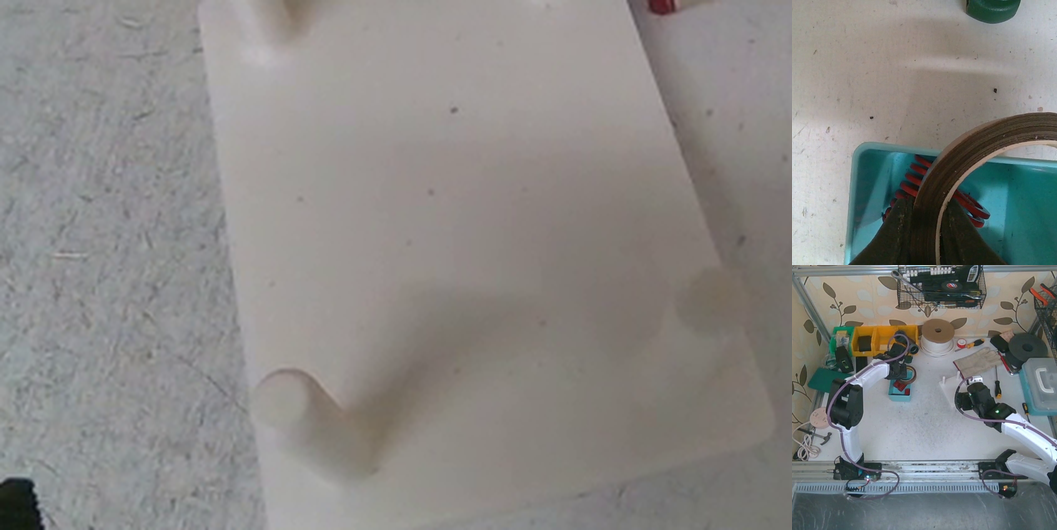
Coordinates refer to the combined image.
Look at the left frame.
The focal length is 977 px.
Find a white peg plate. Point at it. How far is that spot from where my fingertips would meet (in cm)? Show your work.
Where the fingertips would meet: at (478, 518), depth ≈ 9.6 cm
White peg plate: at (464, 239), depth ≈ 24.7 cm
Forward = object depth - fingertip depth = 24.7 - 9.6 = 15.1 cm
Right of the fingertips ≈ -0.2 cm
Down from the fingertips ≈ -1.8 cm
Straight-line distance = √(forward² + right² + down²) = √(15.1² + (-0.2)² + (-1.8)²) = 15.2 cm
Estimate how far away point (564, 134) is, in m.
0.258
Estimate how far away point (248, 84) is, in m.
0.272
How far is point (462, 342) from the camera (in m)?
0.235
